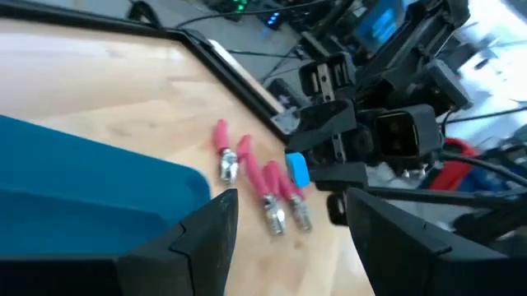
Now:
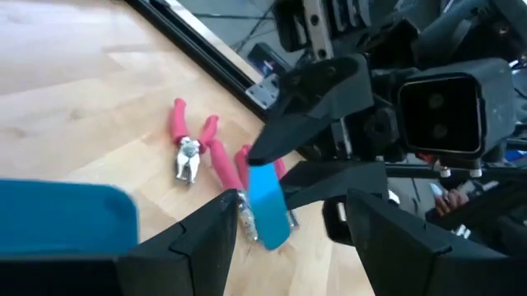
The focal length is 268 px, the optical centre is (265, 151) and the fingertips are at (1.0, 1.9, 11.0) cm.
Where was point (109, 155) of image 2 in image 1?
[176, 155]
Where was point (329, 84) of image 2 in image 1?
[331, 114]
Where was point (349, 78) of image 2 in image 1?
[342, 111]
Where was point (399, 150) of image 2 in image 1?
[376, 158]
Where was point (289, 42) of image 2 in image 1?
[308, 90]
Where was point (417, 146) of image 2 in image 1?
[385, 155]
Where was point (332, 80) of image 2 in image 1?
[332, 113]
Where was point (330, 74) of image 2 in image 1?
[332, 109]
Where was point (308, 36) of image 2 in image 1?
[320, 87]
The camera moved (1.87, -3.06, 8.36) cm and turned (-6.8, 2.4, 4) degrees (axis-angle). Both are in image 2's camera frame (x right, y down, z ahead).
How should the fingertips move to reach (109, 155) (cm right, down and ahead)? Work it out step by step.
In image 1: (176, 155)
Lens distortion: small
Corrected for the turn = (176, 155) rotated by (6.8, -2.4, -4) degrees = (162, 130)
Shift in x = 162 - 109 = 53 px
Pixels from centre = 162 - 265 = -103 px
Depth = (focal length * move right - pixels from centre * move ahead) / shift = (268 * 1.87 - (-103) * 8.36) / 53 = (501.16 - (-861.08)) / 53 = 1362.24 / 53 = 25.7 cm
Right of the camera: about -15.1 cm
Down from the camera: about 0.5 cm
From the fingertips = (right, down, depth) - fingertips = (-15.1, 0.5, 25.7) - (1.0, 1.9, 11.0) = (-16.1, -1.4, 14.7) cm
Would the fingertips close on that exact spot? no
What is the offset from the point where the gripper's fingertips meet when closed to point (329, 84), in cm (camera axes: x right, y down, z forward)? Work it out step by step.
In image 1: (331, 114)
Lens distortion: too large to triangulate
Depth: about 14.6 cm
Right of the camera = (x - centre x) * depth / focal length = (329 - 265) * 14.6 / 268 = 3.5 cm
Down from the camera = (y - centre y) * depth / focal length = (84 - 151) * 14.6 / 268 = -3.6 cm
From the fingertips = (right, down, depth) - fingertips = (3.5, -3.6, 14.6) - (1.0, 1.9, 11.0) = (2.5, -5.5, 3.6) cm
Would the fingertips close on that exact spot? no
